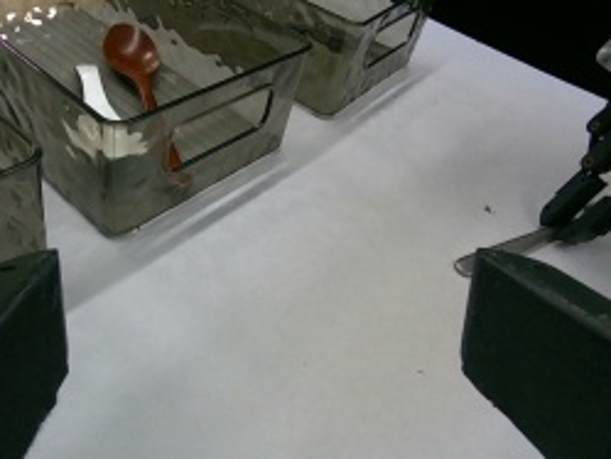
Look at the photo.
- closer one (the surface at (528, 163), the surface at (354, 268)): the surface at (354, 268)
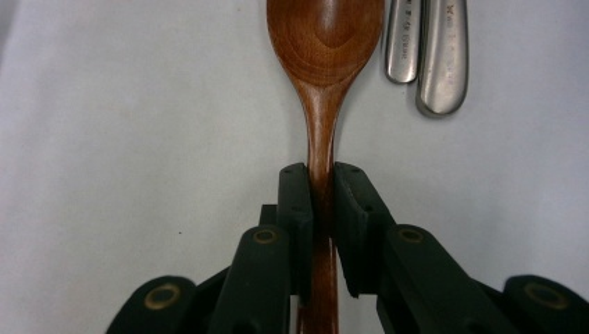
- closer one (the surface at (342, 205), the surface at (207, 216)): the surface at (342, 205)
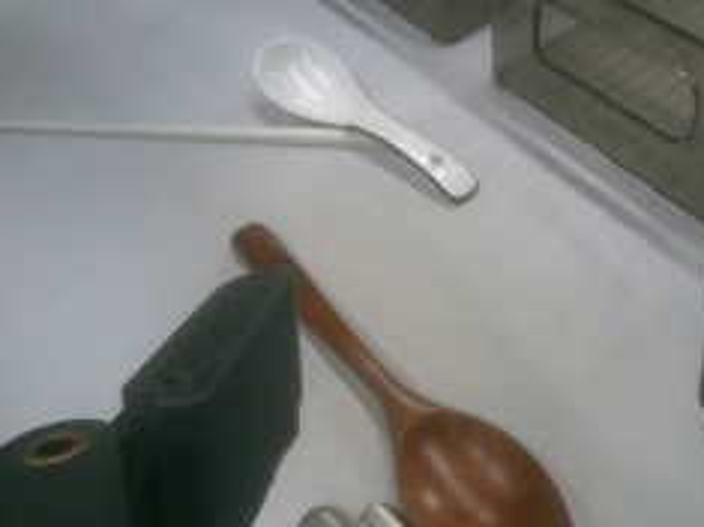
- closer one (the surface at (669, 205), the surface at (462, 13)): the surface at (669, 205)
